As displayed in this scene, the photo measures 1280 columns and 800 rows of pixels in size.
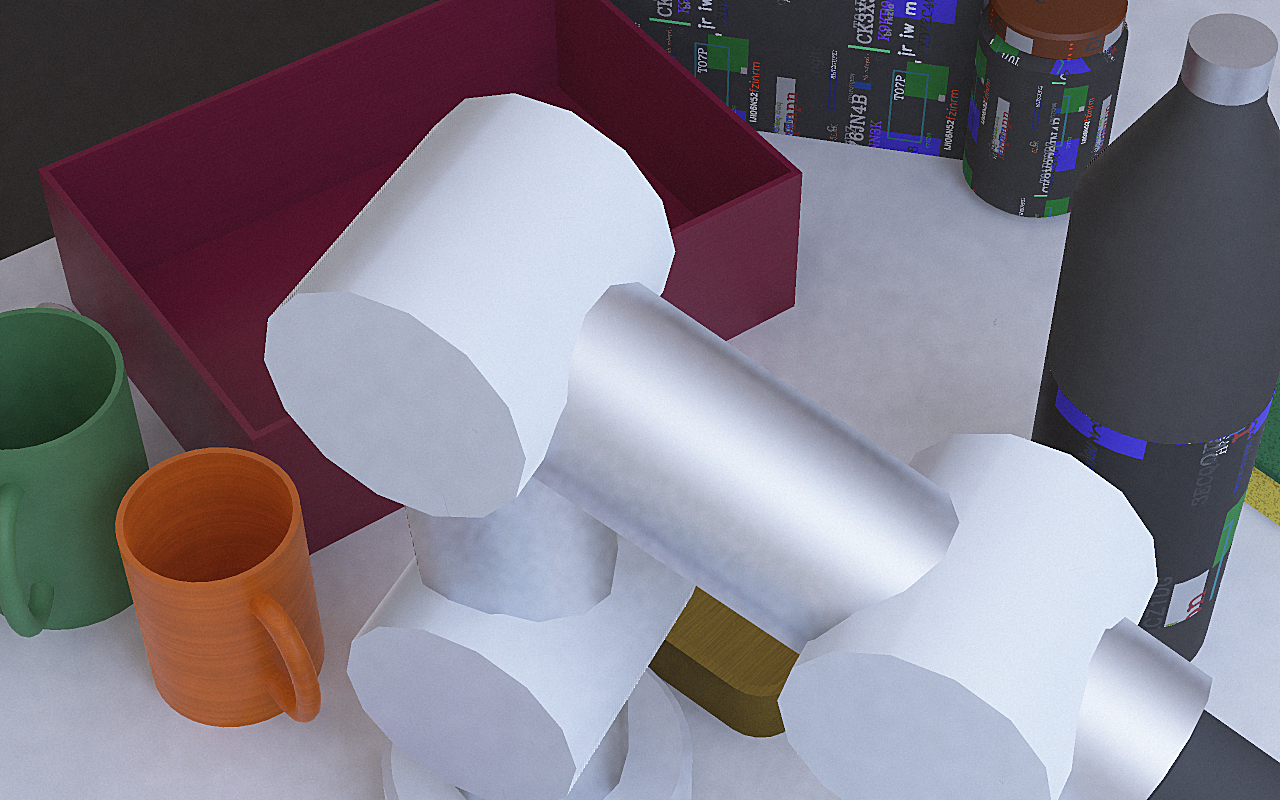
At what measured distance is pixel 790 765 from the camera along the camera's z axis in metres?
0.975

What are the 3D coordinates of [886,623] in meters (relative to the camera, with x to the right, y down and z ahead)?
(0.077, 0.070, 0.737)

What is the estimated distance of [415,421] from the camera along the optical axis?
73.3cm

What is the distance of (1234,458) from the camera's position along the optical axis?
90.4 cm

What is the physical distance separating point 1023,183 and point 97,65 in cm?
69.0

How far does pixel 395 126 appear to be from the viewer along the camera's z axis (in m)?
1.213

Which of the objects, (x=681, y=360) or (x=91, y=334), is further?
(x=91, y=334)

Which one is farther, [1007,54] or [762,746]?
[1007,54]

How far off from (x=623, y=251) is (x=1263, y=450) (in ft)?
1.368

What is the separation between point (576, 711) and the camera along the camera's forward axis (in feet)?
2.703

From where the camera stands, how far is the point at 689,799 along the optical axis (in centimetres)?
94.4

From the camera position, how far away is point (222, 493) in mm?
987

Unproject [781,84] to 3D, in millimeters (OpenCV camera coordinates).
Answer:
(73, -162, 1218)

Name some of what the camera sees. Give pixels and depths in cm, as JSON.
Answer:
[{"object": "bottle", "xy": [1176, 315], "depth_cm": 83.9}]

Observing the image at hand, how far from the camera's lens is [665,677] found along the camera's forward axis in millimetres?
1002

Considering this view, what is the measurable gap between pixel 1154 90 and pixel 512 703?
611 mm

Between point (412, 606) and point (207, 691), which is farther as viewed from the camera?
point (207, 691)

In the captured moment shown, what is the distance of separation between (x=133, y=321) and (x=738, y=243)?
0.278 meters
